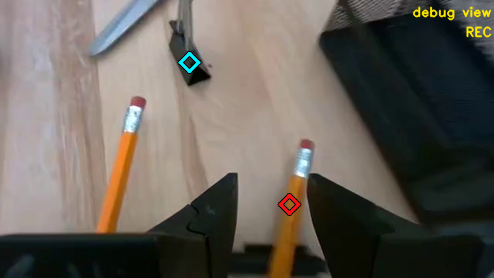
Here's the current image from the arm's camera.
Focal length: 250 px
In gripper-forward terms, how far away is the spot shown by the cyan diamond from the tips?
44 mm.

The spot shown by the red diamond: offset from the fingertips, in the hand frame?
9 mm right, then 14 mm down, then 4 mm forward.

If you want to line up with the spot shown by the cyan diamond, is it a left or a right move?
Left.

